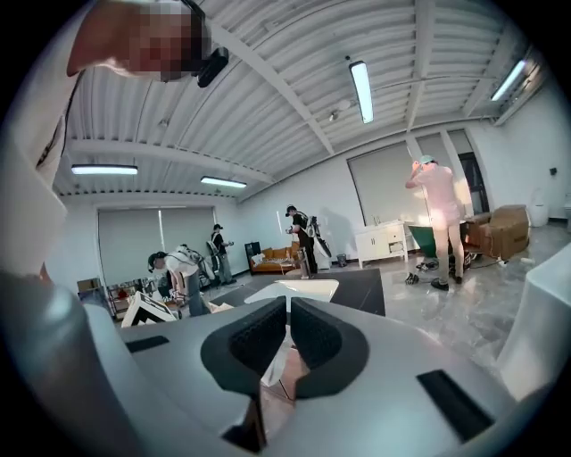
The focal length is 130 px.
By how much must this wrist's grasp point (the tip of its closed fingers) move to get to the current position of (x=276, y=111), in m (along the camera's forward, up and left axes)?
(1.654, 1.928, 0.193)

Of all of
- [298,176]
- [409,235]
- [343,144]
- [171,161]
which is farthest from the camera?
[298,176]

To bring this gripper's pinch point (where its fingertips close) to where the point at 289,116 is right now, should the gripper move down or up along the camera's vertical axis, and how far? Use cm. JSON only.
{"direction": "up", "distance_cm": 196.6}

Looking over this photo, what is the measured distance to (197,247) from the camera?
3.86 meters

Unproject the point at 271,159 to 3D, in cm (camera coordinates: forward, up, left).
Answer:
(316.2, 172.0, 42.5)

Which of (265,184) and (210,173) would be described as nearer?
(210,173)

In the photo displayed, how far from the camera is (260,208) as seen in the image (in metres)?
4.70

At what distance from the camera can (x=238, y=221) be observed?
5.05 metres

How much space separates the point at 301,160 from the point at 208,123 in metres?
2.48

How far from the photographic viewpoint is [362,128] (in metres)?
2.43

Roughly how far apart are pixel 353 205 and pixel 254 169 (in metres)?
2.79

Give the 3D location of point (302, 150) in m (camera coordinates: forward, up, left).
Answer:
(3.023, 1.892, -0.353)

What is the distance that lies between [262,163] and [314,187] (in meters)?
1.55

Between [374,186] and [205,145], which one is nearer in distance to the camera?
[205,145]

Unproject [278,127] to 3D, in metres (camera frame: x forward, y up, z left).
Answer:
(2.139, 1.851, 0.179)

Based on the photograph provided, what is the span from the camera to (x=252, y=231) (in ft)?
16.31

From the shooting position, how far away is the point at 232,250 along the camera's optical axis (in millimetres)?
4632

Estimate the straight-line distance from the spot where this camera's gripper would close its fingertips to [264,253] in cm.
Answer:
468.3

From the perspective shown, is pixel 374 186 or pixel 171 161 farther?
pixel 374 186

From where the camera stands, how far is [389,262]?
97.63 inches

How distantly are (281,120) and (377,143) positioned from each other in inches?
97.65

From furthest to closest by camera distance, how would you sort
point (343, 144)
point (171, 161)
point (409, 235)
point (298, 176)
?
point (298, 176) > point (343, 144) > point (409, 235) > point (171, 161)

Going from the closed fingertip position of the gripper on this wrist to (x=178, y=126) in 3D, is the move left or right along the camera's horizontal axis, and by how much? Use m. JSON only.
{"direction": "left", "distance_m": 1.679}

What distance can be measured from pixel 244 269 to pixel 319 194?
379.8 centimetres

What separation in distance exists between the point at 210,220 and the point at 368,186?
16.499ft

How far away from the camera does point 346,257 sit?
334.0 cm

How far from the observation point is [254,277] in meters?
4.01
